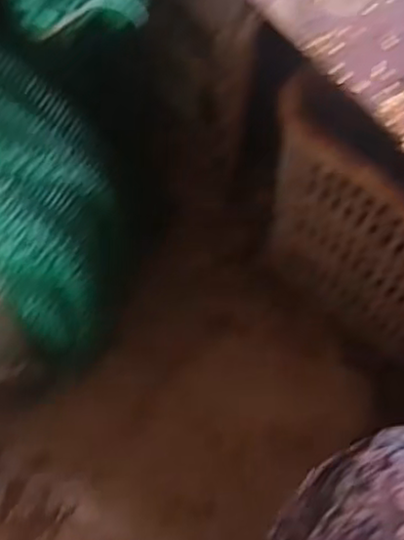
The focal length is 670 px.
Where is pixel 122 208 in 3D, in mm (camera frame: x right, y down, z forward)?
(-88, -69, 756)

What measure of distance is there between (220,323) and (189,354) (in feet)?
0.164

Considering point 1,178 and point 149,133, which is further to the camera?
point 149,133

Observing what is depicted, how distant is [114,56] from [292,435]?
17.83 inches

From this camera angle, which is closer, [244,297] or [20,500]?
[20,500]

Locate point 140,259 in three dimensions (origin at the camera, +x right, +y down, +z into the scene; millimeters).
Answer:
(-69, -13, 764)

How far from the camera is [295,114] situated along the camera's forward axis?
1.809 feet

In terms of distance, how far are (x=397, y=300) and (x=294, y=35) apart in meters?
0.302

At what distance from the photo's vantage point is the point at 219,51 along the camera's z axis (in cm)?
60.6

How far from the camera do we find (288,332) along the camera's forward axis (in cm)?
78.1

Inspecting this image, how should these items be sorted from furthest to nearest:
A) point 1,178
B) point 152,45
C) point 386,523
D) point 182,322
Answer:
point 182,322, point 152,45, point 1,178, point 386,523

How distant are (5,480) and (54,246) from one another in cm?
29.7

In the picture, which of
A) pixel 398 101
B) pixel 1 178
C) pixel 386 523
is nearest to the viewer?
pixel 386 523

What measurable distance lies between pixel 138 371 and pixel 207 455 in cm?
11.8

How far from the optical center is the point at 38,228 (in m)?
0.549

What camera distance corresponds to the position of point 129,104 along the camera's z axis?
0.729m

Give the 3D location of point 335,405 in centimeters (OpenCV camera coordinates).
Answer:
(15.2, 15.5, 76.1)

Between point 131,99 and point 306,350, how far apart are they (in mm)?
344

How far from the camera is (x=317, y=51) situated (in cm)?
48.5

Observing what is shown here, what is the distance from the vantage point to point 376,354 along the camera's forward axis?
2.492 feet

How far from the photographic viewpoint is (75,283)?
0.583 metres

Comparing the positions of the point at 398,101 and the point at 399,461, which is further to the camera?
the point at 398,101

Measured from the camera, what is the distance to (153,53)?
0.701m
